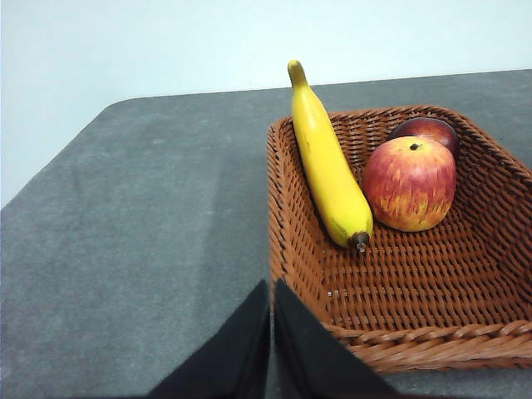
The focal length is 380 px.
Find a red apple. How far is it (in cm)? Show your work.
Position in the image: (409, 184)
Opposite edges: (409, 137), (409, 231)
Apparent span = 231 - 137 = 94 px
Actual span: about 7.4 cm
Distance = focal length * actual span / apparent span = 380 * 7.4 / 94 = 29.9 cm
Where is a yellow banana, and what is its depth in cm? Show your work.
Position in the image: (328, 166)
Opposite edges: (302, 161), (339, 144)
Apparent span = sqrt((339 - 302)^2 + (161 - 144)^2) = 41 px
Actual span: about 3.6 cm
Distance = focal length * actual span / apparent span = 380 * 3.6 / 41 = 33.4 cm
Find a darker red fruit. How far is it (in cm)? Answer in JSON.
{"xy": [428, 128], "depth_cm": 33.5}
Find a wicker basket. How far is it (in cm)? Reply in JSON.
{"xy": [399, 333], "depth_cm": 17.5}
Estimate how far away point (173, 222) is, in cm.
35.6
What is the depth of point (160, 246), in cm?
32.8
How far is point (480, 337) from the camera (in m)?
0.171
